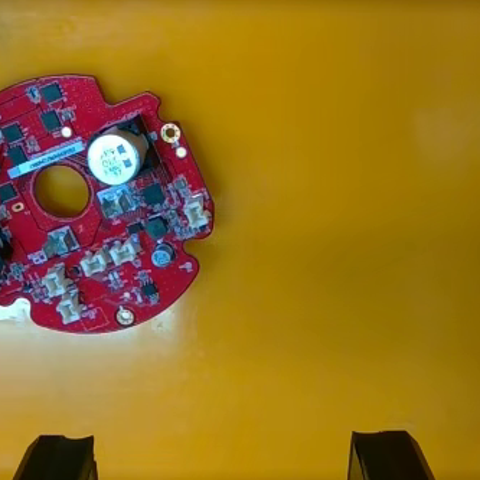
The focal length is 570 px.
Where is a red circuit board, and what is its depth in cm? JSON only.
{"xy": [172, 182], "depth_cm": 18.4}
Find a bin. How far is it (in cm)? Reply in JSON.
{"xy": [374, 29], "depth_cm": 17.1}
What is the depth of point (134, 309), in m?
0.201
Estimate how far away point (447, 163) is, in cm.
19.1
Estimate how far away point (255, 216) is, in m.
0.201
